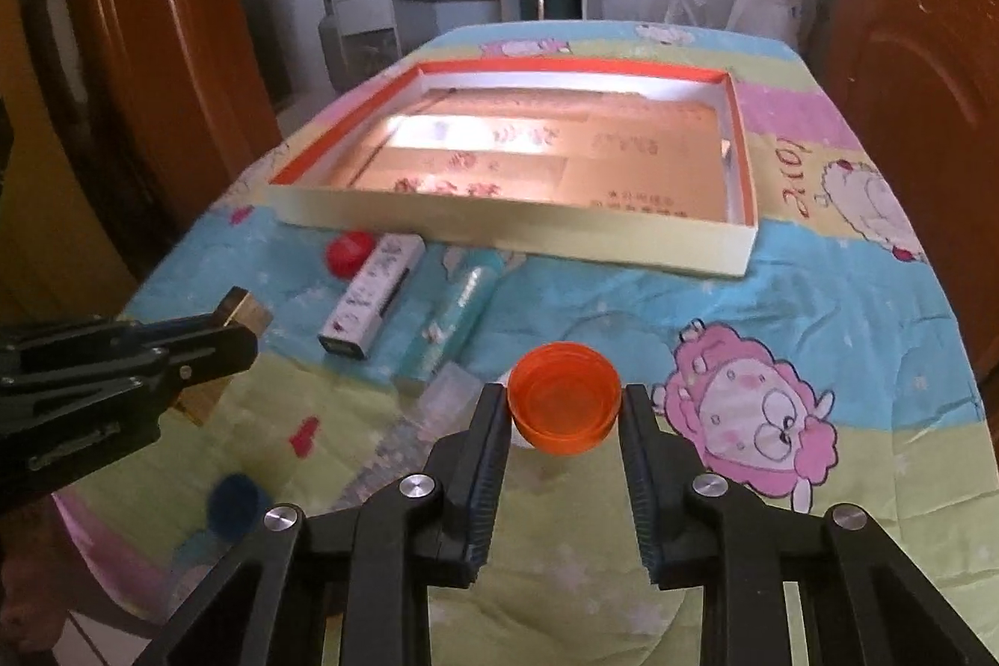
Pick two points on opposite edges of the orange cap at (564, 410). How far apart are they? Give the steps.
Physical span ≈ 3.0 cm
Edges: (564, 342), (564, 454)
Span in pixels = 454 - 342 = 112 px
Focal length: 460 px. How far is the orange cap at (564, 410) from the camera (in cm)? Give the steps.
Depth = focal length * physical span / span in pixels = 460 * 3.0 / 112 = 12.3 cm
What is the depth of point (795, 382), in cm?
17.6
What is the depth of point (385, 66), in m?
1.910
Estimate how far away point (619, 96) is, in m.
0.382
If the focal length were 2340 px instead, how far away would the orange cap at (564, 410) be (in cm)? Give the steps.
Depth = focal length * physical span / span in pixels = 2340 * 3.0 / 112 = 62.7 cm
